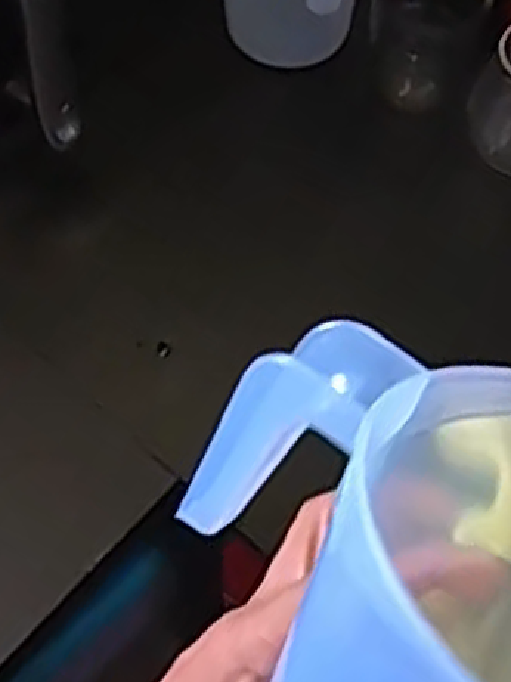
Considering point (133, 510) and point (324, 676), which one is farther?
point (133, 510)

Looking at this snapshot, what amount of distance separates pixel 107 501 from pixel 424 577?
0.364 metres

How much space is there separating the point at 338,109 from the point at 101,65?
20.4cm

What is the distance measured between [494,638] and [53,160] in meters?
0.536

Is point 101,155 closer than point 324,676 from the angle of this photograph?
No

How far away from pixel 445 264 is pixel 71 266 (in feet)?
0.925

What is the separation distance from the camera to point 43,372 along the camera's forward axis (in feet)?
2.397

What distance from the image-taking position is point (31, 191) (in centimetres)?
77.6

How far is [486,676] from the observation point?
0.367m

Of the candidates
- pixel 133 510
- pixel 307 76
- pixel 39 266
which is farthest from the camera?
pixel 307 76

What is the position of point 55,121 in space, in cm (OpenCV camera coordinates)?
(-14.0, -15.3, 72.3)

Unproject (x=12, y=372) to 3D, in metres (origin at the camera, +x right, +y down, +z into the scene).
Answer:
(-0.166, 0.021, 0.732)

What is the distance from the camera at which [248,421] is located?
313 mm

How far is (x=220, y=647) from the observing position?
351mm

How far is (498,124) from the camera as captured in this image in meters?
0.800

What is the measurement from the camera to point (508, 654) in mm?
363

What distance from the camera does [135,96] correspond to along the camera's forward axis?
84.4 cm

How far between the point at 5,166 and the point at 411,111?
32.5 centimetres

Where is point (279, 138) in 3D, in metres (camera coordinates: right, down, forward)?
(0.019, -0.163, 0.829)

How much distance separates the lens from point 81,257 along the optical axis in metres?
0.768

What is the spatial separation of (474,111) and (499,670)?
524 millimetres

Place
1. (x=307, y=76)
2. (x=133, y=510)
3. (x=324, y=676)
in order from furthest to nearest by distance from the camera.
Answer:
1. (x=307, y=76)
2. (x=133, y=510)
3. (x=324, y=676)

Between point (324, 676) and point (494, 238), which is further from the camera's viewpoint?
point (494, 238)
